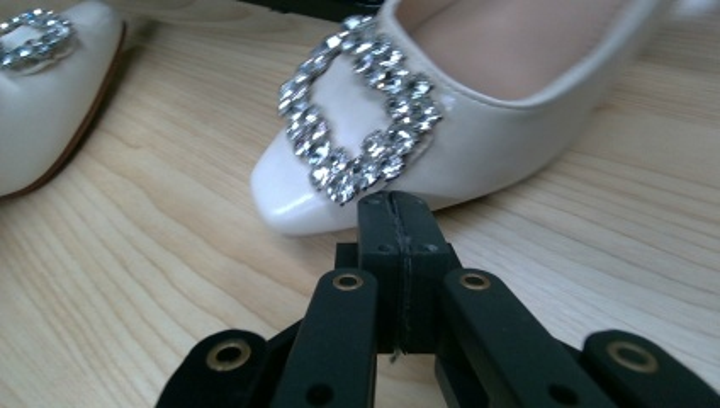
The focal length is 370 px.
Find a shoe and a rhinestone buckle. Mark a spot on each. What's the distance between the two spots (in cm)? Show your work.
Shoe: pixel (454, 89), depth ~ 9.7 cm
Rhinestone buckle: pixel (343, 174), depth ~ 10.0 cm
Gap in the image plane ~ 3.7 cm
Depth gap = 10.0 - 9.7 = 0.3 cm
Straight-line distance = sqrt(gap in the image plane**2 + depth gap**2) = sqrt(3.7**2 + 0.3**2) = 3.7 cm
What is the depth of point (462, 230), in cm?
12.5
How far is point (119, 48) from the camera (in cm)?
20.5
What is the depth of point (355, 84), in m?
0.110
